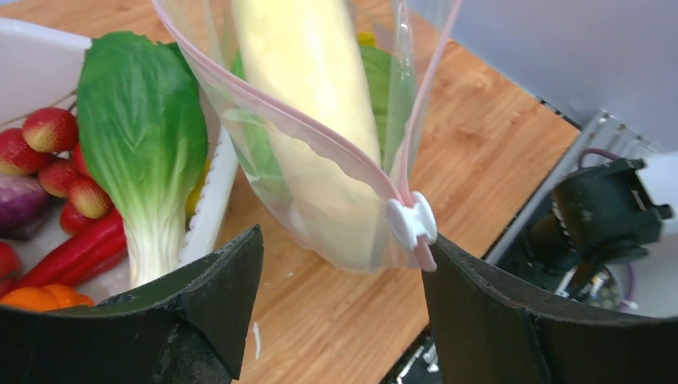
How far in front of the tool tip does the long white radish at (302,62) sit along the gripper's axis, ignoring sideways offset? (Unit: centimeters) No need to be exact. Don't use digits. Six centimetres.
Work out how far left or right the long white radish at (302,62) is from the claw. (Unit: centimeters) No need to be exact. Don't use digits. Two centimetres left.
